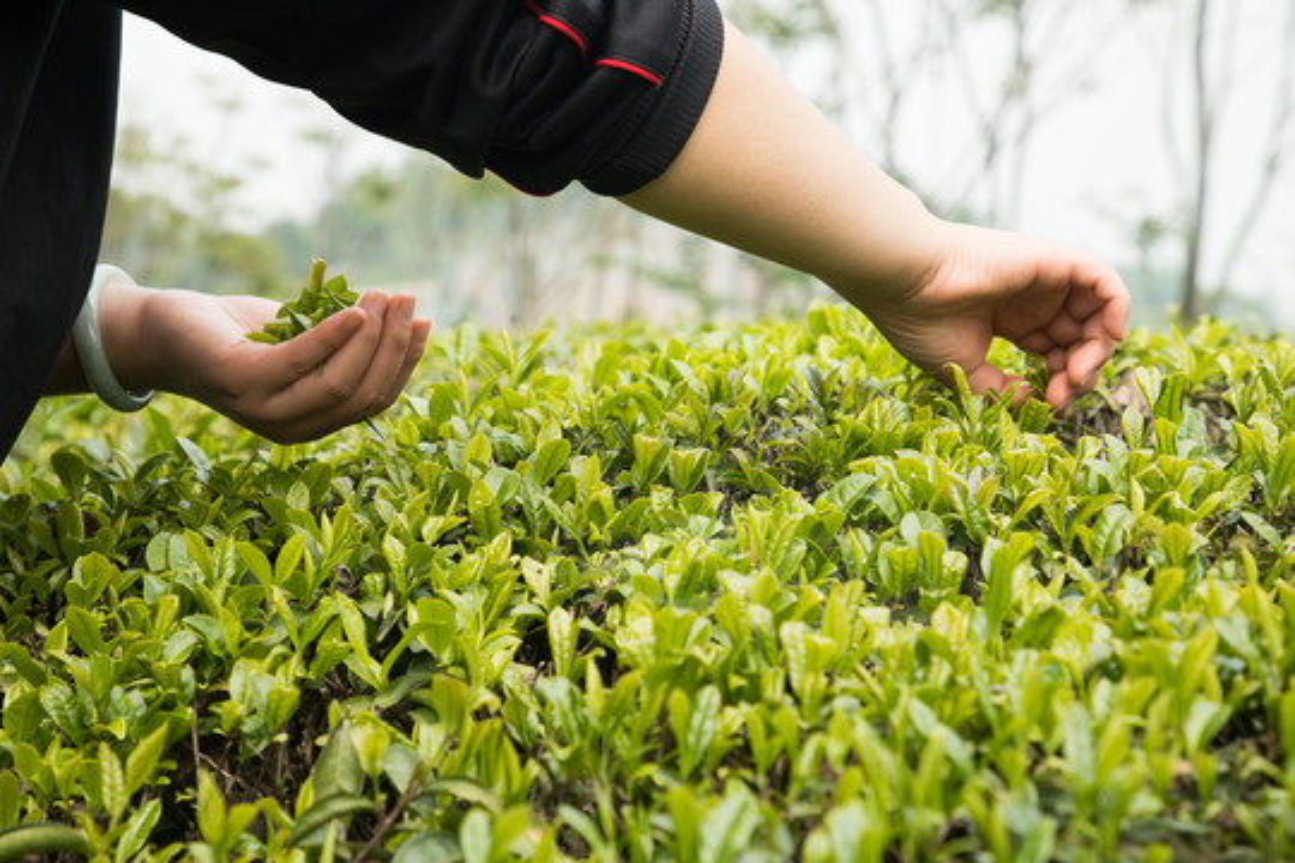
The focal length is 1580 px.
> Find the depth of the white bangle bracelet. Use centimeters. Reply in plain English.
The white bangle bracelet sits 76.0 centimeters from the camera.
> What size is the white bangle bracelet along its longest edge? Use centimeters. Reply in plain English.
Along its longest axis, the white bangle bracelet measures 6.8 centimeters.
